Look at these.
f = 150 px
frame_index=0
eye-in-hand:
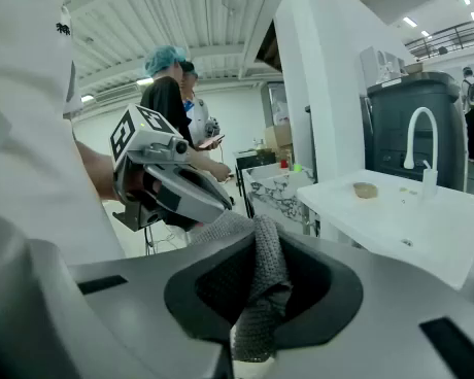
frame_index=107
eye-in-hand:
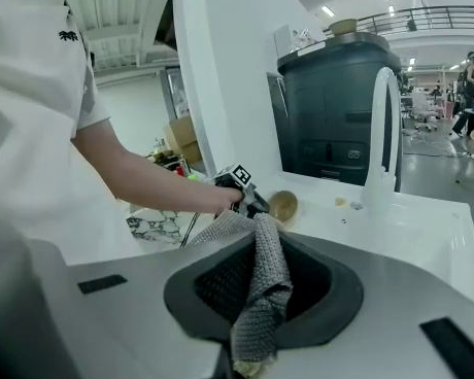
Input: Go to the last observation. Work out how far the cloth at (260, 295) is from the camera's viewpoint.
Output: 0.08 m, roughly.
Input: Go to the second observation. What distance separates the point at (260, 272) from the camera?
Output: The point at (260, 272) sits about 0.09 m away.
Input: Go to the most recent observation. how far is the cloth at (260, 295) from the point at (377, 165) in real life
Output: Looks like 0.18 m.
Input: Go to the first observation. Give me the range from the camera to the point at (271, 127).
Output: 1.80 m, roughly.
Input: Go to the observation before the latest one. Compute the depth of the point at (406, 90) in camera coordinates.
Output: Close to 0.40 m.
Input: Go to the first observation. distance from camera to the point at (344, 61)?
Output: The camera is 0.55 m from the point at (344, 61).
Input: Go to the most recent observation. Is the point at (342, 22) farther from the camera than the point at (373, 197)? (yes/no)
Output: Yes
